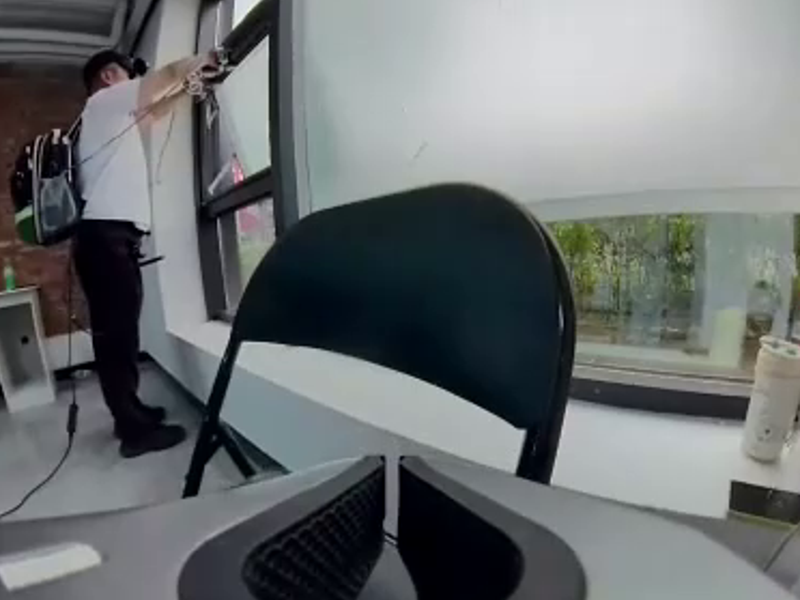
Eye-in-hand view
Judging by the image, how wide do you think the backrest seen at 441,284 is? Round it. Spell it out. six inches
